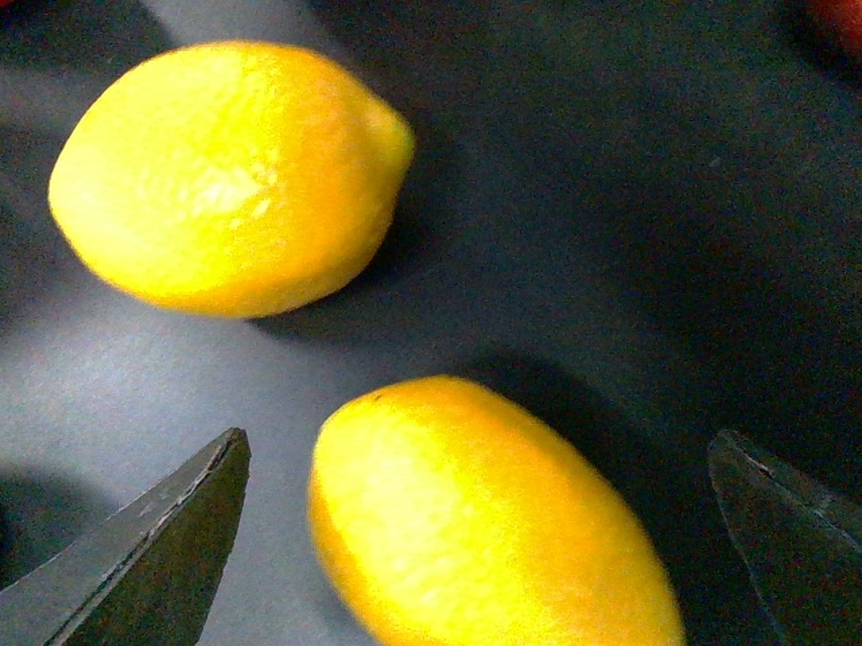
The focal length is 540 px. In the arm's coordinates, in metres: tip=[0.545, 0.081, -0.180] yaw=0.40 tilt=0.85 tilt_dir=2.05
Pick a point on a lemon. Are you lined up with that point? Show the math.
Lemon: pixel (225, 185)
Where the gripper would land, going straight down: (473, 449)
Offset right in the image ≈ -0.048 m
Offset up in the image ≈ 0.050 m
Image right, in the arm's axes = (cos(yaw), sin(yaw)) = (cos(0.40), sin(0.40)) = (0.921, 0.389)
Image up, in the arm's axes = (-sin(yaw), cos(yaw)) = (-0.389, 0.921)
Move = offset right · image right + offset up · image up = -0.048 · (0.921, 0.389) + 0.050 · (-0.389, 0.921) = (-0.064, 0.027) m
Target = tip + move = (0.545, 0.081) + (-0.064, 0.027) = (0.481, 0.108) m
Distance to move = √((-0.064)² + 0.027²) = 0.069 m
Lined up (within 0.02 m)? 0.069 ≥ 0.02, so no
